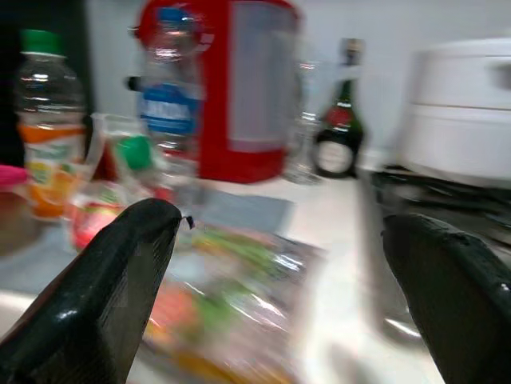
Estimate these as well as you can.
Prompt: From the camera's view, to reach the dark bottle located at <338, 142>, which way must the juice bottle located at <50, 106> travel horizontally?
Response: Right

Prompt: If the juice bottle located at <50, 106> stays put, does the dark bottle located at <338, 142> need a nudge closer to the camera or farther from the camera to meet it?
Response: Closer

